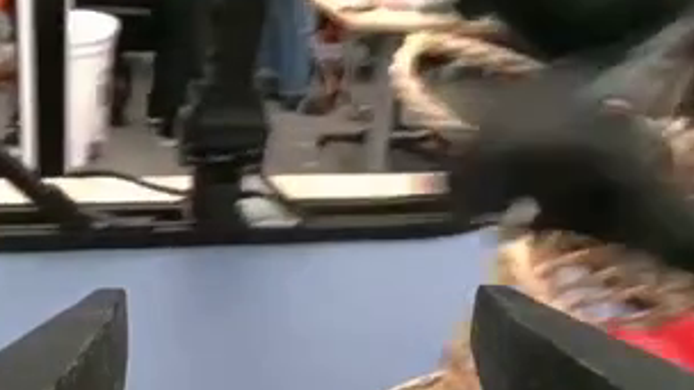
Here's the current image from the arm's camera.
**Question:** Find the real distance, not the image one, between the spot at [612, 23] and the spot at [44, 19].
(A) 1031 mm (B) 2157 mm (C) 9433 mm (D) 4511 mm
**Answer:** B

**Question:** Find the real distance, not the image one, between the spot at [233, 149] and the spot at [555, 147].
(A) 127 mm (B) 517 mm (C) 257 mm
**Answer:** B

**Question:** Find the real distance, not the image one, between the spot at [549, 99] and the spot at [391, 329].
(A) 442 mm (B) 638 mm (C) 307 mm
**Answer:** A

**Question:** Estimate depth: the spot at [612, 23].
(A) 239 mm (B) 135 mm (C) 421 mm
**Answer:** A

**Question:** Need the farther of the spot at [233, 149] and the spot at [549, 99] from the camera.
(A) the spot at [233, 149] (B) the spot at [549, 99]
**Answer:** A

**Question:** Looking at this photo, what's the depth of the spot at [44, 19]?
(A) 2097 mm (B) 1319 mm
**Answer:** A

